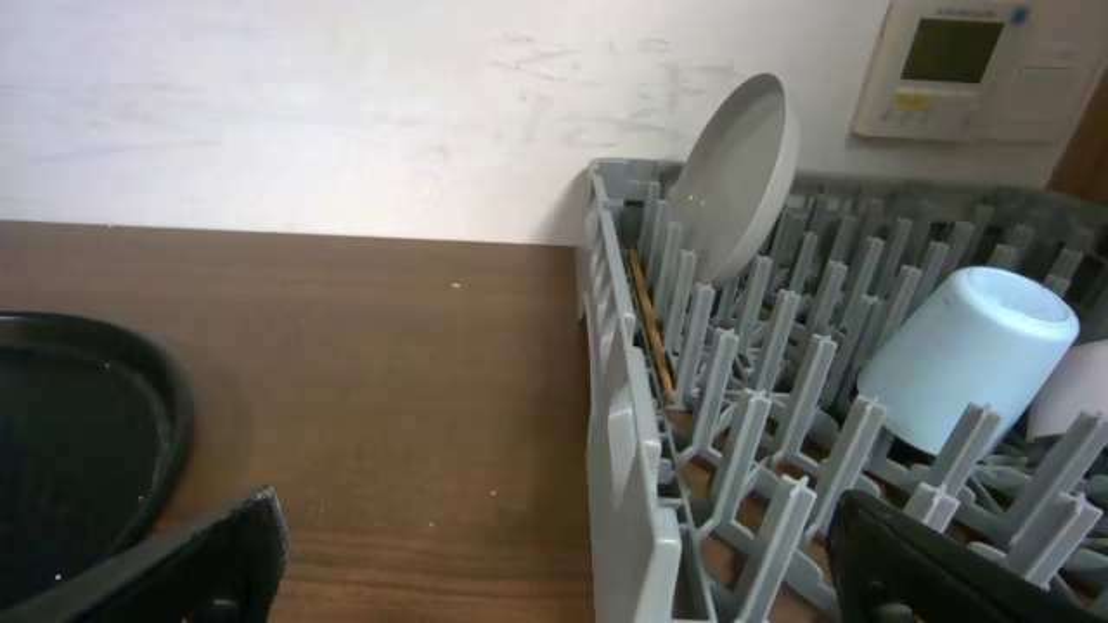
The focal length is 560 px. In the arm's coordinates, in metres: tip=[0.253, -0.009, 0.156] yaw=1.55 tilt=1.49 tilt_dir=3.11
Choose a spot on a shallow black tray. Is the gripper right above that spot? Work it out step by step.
Shallow black tray: at (94, 386)
Spot straight below the gripper: below the image
Error right in the image: about -0.294 m
Error up in the image: about 0.230 m
Image right, in the arm's axes = (cos(yaw), sin(yaw)) = (cos(1.55), sin(1.55)) = (0.021, 1.000)
Image up, in the arm's axes = (-sin(yaw), cos(yaw)) = (-1.000, 0.021)
Move = error right * image right + error up * image up = -0.294 * (0.021, 1.000) + 0.230 * (-1.000, 0.021) = (-0.236, -0.289) m
Goal = tip + move = (0.253, -0.009) + (-0.236, -0.289) = (0.017, -0.298) m
Distance to move = sqrt((-0.236)^2 + (-0.289)^2) = 0.373 m
Lined up (within 0.02 m)? 0.373 >= 0.02, so no
